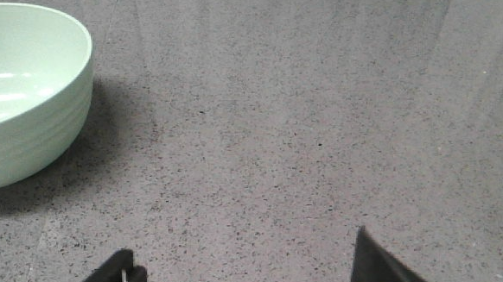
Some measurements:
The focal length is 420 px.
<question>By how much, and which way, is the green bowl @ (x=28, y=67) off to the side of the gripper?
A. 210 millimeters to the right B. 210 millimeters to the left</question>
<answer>B</answer>
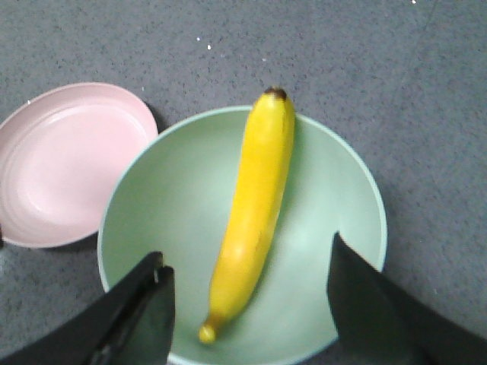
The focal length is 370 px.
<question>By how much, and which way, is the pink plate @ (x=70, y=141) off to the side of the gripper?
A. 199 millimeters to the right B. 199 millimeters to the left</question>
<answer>B</answer>
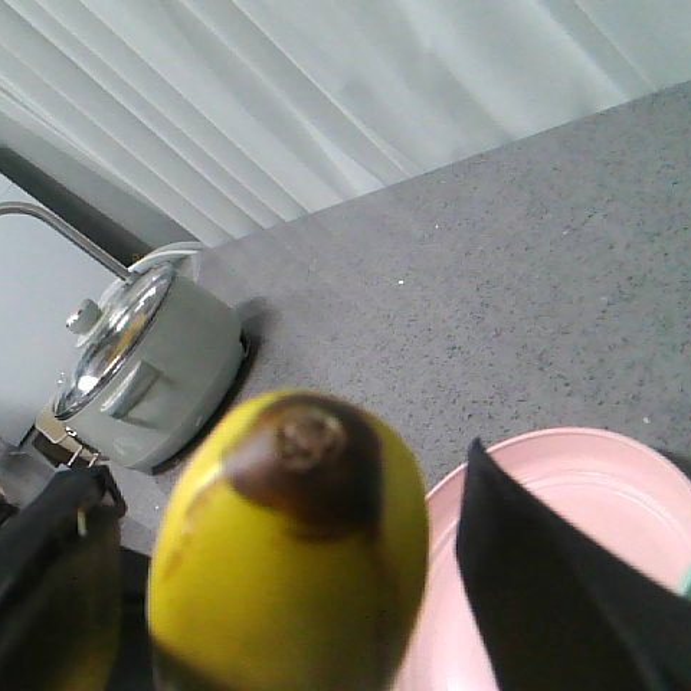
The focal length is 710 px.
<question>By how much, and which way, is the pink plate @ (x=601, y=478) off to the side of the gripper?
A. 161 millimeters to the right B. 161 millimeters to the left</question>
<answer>A</answer>
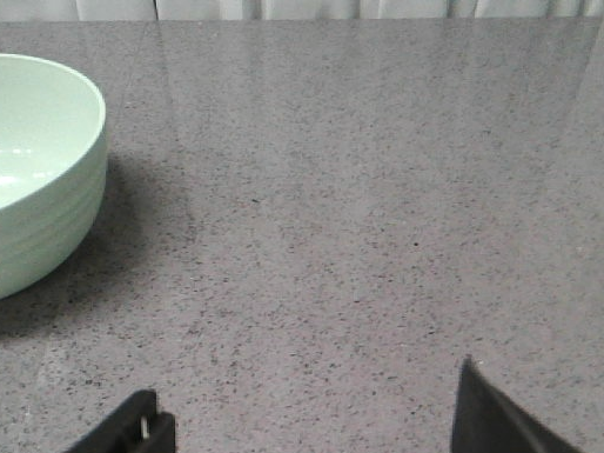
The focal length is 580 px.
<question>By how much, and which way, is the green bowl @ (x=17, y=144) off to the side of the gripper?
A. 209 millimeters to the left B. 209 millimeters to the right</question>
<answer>A</answer>
